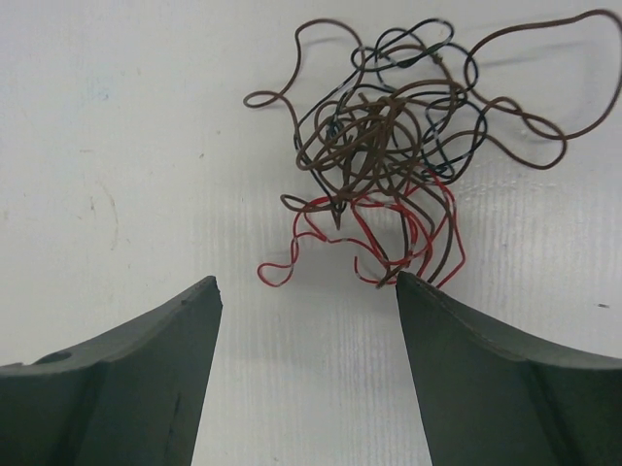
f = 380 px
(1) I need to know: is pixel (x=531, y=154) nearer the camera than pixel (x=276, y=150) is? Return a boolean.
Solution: True
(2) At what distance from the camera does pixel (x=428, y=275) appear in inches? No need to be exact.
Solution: 7 in.
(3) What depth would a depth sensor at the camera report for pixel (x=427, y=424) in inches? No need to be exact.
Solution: The depth is 5 in.
